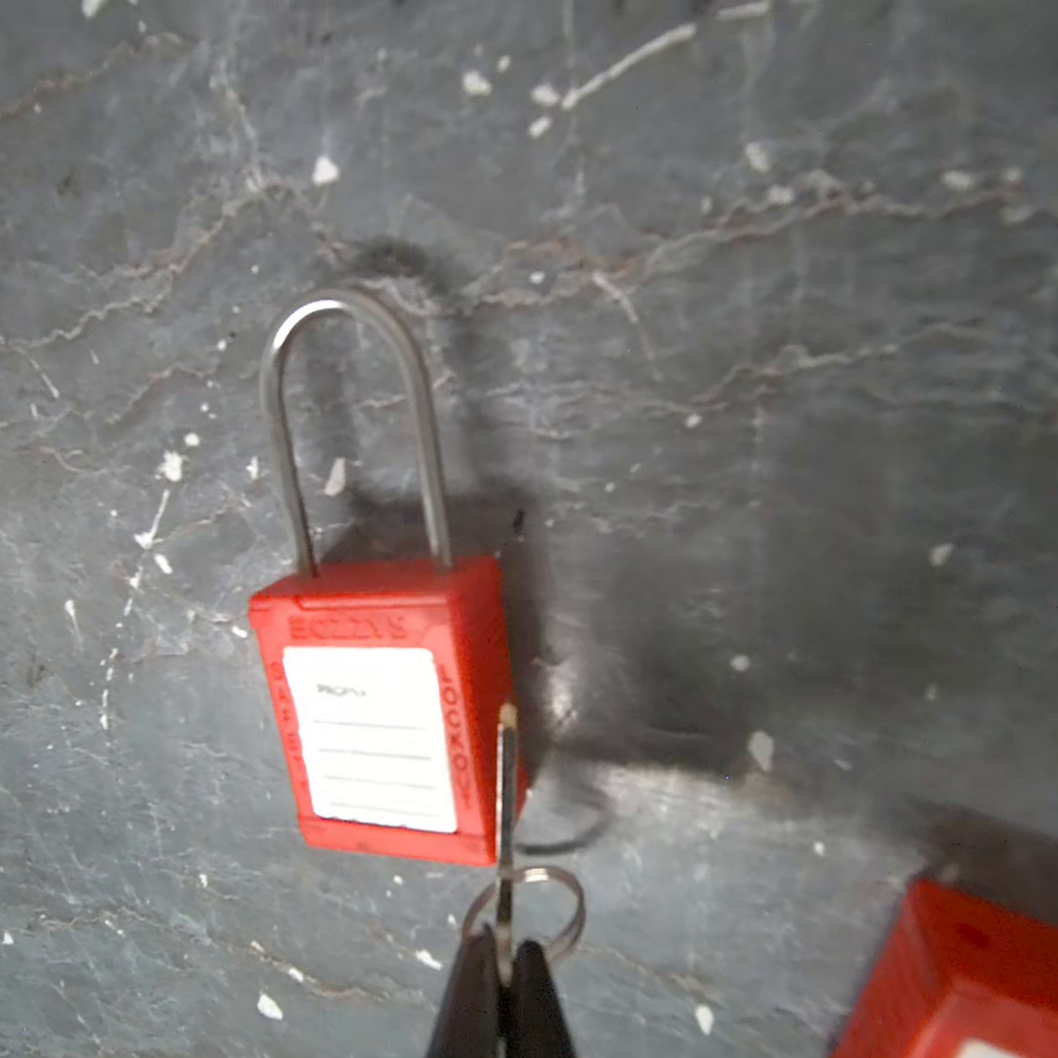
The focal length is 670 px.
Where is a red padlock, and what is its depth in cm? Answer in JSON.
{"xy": [380, 637], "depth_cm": 10.2}
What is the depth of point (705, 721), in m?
0.111
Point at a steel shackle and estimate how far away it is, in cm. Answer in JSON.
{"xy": [348, 301], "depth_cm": 10.3}
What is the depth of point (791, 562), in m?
0.099
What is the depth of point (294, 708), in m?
0.113
